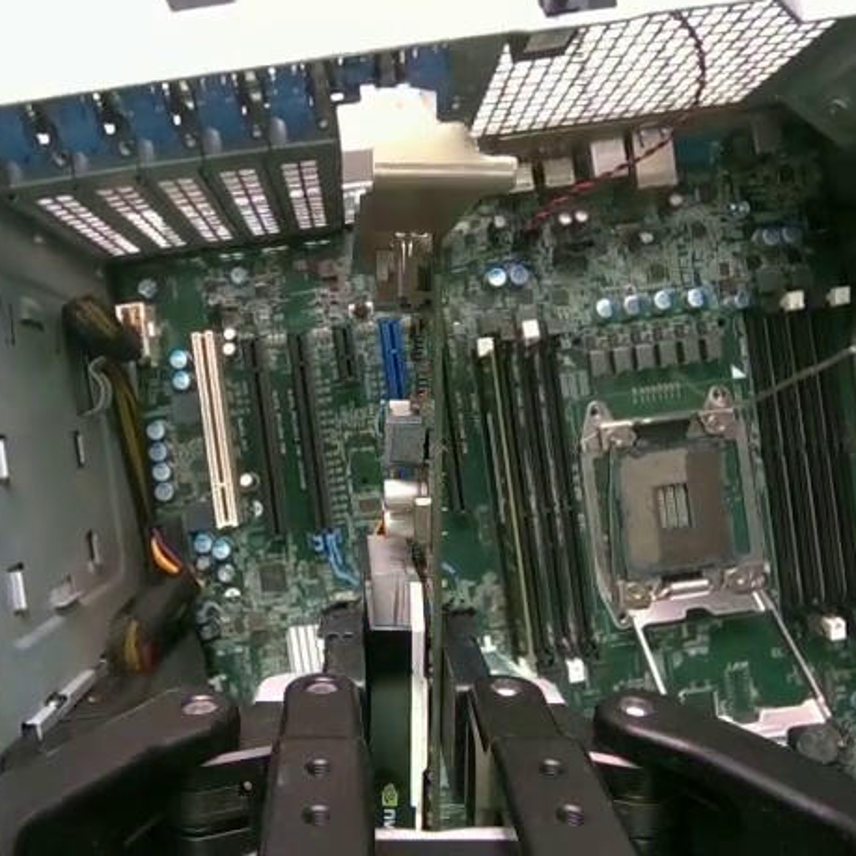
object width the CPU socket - 7.6 centimetres
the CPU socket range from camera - 32.7 centimetres
